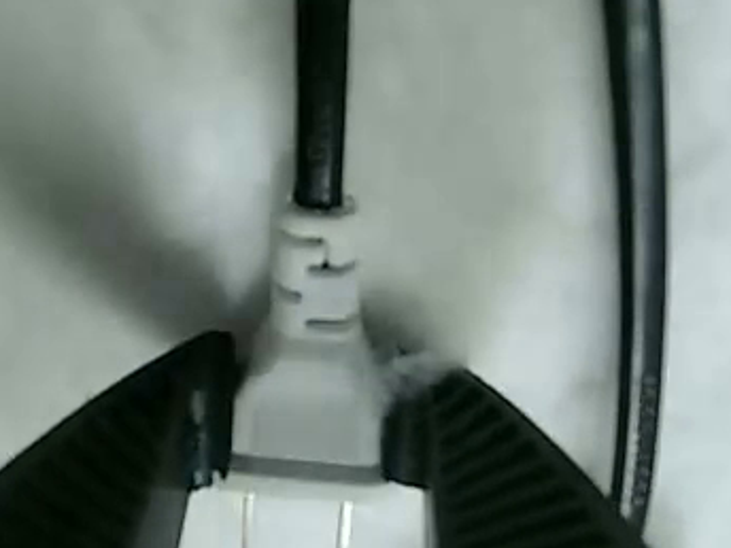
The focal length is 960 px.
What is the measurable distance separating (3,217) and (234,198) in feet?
0.086

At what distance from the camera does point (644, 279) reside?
0.104m

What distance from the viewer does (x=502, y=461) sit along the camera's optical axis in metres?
0.104

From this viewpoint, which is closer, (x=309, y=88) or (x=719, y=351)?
(x=309, y=88)

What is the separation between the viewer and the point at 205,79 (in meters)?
0.093

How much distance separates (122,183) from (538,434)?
5.3cm

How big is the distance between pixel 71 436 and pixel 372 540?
0.167ft

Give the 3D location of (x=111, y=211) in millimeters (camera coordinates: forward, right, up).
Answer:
(103, -28, 7)

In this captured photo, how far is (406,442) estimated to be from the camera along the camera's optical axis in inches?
4.52

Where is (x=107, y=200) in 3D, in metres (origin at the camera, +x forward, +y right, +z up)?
(0.102, -0.028, 0.008)

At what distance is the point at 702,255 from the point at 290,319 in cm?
4.5

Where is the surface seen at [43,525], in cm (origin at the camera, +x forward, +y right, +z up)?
(9.3, -3.2, -2.5)

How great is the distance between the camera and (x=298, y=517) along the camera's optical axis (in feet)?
0.439

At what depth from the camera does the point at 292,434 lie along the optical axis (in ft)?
0.387

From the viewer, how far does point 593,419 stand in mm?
120

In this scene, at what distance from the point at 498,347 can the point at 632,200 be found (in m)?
0.025

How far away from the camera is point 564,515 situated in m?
0.097

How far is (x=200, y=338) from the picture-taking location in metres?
0.113

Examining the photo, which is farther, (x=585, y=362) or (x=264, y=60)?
(x=585, y=362)

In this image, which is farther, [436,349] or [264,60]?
[436,349]

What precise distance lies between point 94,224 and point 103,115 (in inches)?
0.55
